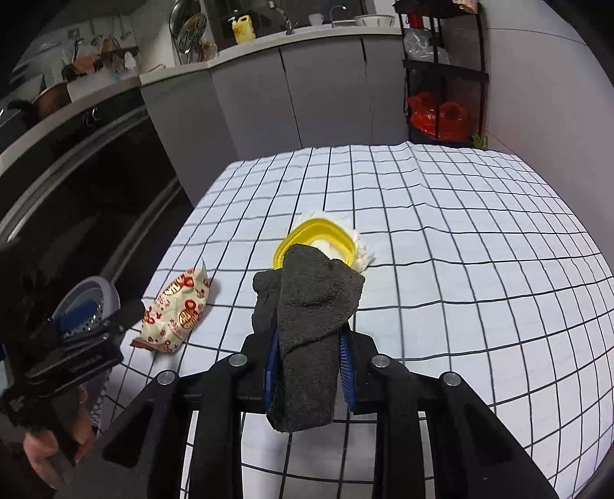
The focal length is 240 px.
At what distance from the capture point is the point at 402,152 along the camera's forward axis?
38.4 cm

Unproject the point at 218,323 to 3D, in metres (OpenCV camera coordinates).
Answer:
(-0.089, 0.060, 0.215)

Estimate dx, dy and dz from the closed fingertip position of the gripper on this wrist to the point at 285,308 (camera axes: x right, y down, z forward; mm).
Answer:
(-12, -15, -24)

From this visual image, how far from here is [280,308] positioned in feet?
0.348

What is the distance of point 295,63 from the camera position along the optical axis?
30.20 inches

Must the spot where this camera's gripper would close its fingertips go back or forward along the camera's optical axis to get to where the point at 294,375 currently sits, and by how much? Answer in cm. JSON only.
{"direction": "back", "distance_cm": 3.8}

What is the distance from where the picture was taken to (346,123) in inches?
38.27

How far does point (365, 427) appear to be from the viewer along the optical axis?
5.16 inches

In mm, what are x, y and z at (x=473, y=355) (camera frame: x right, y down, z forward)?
(133, 75, 144)

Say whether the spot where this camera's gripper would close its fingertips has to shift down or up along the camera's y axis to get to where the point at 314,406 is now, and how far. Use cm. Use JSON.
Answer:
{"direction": "down", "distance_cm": 2.4}

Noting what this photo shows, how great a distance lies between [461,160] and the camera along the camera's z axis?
1.135 feet

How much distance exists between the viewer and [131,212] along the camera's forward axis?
519 millimetres

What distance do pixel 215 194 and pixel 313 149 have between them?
218 millimetres

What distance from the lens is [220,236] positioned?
0.309m

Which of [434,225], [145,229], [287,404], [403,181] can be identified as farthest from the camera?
[145,229]

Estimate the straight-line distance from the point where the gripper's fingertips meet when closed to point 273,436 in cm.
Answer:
9.6

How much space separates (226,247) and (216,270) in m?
0.038

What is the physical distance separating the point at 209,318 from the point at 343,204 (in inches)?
8.48

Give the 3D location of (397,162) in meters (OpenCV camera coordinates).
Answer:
(0.154, -0.171, 0.362)

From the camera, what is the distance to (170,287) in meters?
0.209

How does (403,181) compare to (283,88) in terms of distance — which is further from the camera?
(283,88)

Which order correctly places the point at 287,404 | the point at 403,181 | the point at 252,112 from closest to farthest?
the point at 287,404 < the point at 403,181 < the point at 252,112

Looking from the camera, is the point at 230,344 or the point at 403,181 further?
the point at 403,181

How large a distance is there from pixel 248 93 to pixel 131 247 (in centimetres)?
87.2

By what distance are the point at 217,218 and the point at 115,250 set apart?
15.30 inches

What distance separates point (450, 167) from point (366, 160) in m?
0.154

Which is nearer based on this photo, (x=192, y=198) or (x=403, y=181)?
(x=403, y=181)
